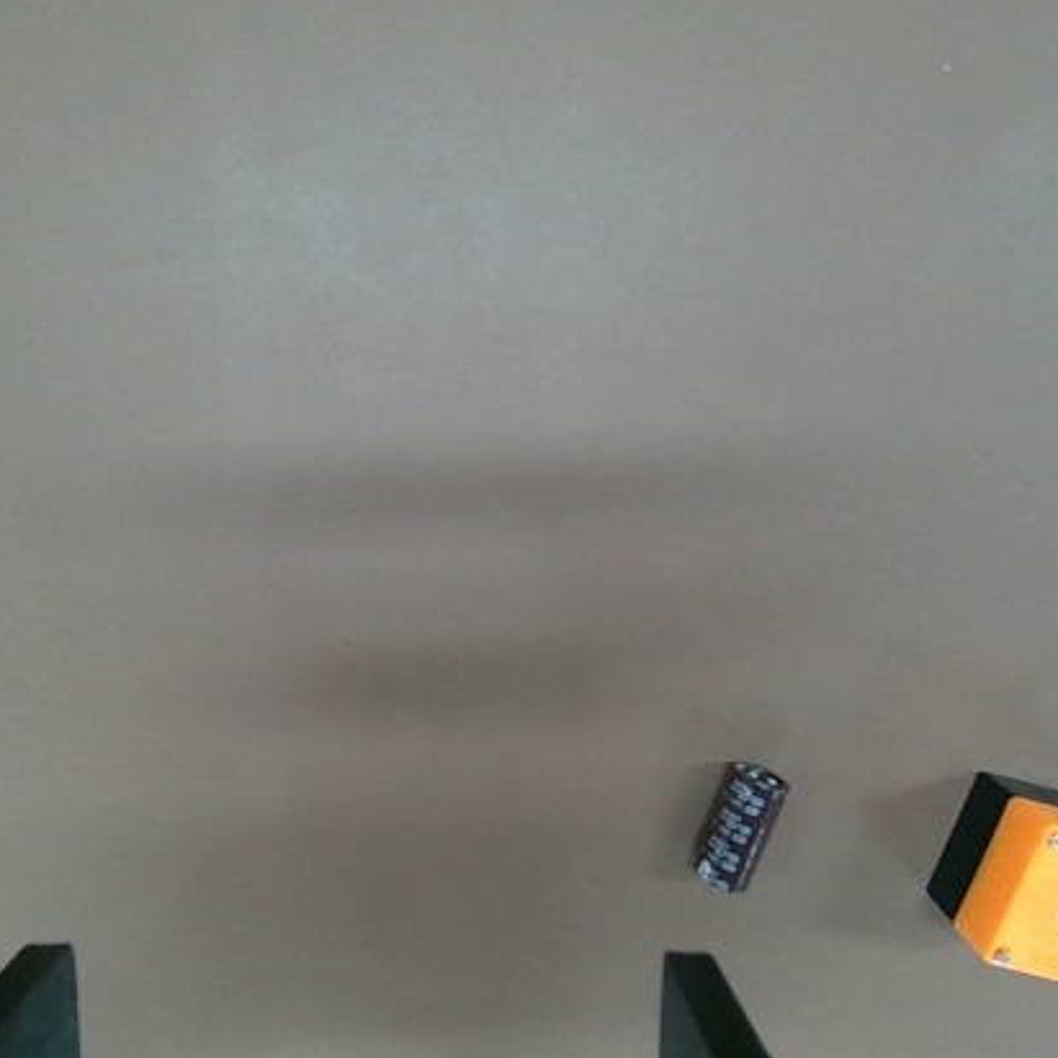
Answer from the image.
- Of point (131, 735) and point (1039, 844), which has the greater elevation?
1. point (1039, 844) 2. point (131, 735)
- 1
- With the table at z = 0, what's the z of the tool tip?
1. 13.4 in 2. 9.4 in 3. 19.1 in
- 1
